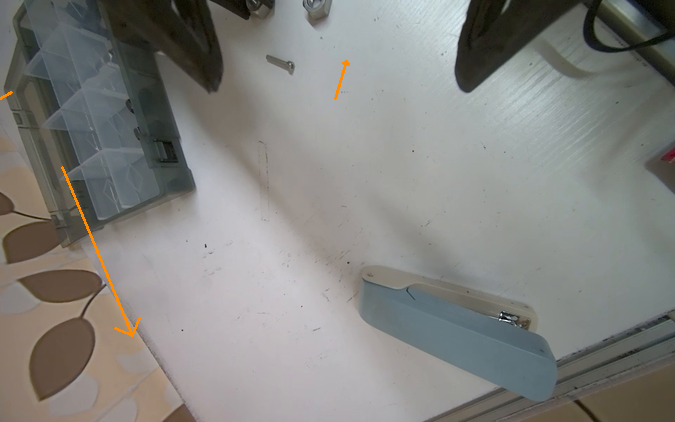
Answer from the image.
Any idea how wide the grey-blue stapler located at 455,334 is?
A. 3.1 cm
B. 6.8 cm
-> B
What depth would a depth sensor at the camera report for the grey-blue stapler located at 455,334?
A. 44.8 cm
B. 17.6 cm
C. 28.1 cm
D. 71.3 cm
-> B
